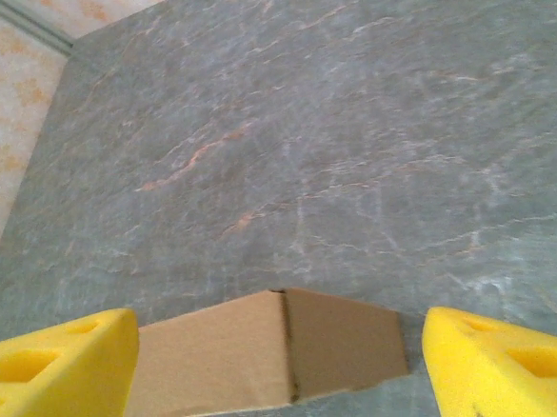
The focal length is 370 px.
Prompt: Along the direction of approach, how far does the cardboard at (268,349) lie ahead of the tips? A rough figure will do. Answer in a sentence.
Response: The axial distance from the jaws to the cardboard at (268,349) is 3 cm.

